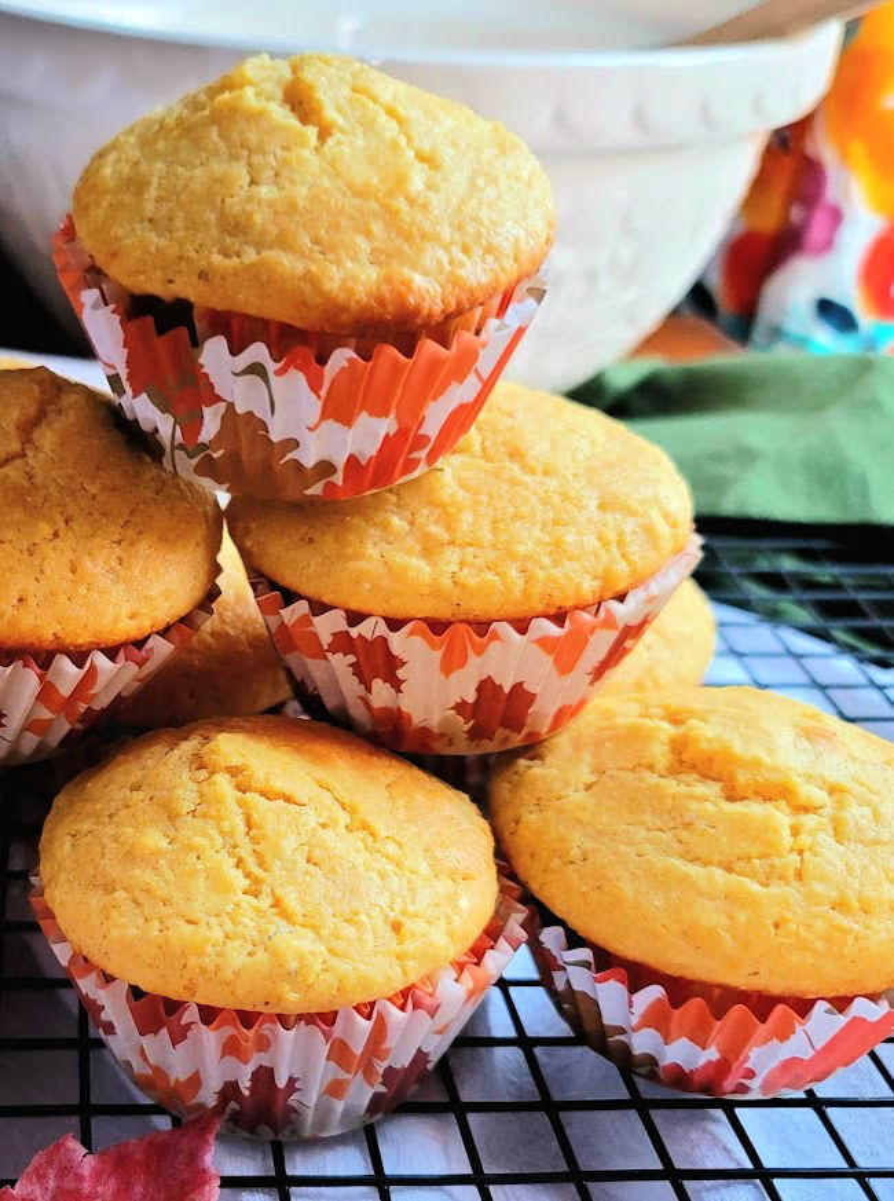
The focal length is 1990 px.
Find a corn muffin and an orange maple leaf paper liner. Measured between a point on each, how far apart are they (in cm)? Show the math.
Corn muffin: pixel (306, 273), depth ≈ 28.3 cm
Orange maple leaf paper liner: pixel (290, 1048), depth ≈ 29.1 cm
Difference in the image plane ≈ 11.2 cm
Depth difference = 29.1 - 28.3 = 0.8 cm
Distance = √(difference in the image plane² + depth difference²) = √(11.2² + 0.8²) = 11.2 cm
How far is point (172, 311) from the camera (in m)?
0.293
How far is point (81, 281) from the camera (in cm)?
30.5
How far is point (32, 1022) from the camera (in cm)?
32.6
